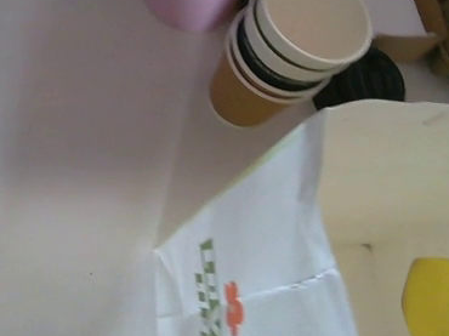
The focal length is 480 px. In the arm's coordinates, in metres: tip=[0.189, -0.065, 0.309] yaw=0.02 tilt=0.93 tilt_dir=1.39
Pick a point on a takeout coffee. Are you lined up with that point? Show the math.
Takeout coffee: at (358, 78)
Going straight down, the gripper lands at: (65, 328)
Error right in the image ≈ 0.263 m
Error up in the image ≈ 0.219 m
Image right, in the arm's axes = (cos(yaw), sin(yaw)) = (cos(0.02), sin(0.02)) = (1.000, 0.020)
Image up, in the arm's axes = (-sin(yaw), cos(yaw)) = (-0.020, 1.000)
Move = error right × image right + error up × image up = 0.263 × (1.000, 0.020) + 0.219 × (-0.020, 1.000) = (0.259, 0.224) m
Goal = tip + move = (0.189, -0.065) + (0.259, 0.224) = (0.448, 0.159) m
Length of the move = √(0.259² + 0.224²) = 0.342 m
Lined up (within 0.02 m)? 0.342 ≥ 0.02, so no
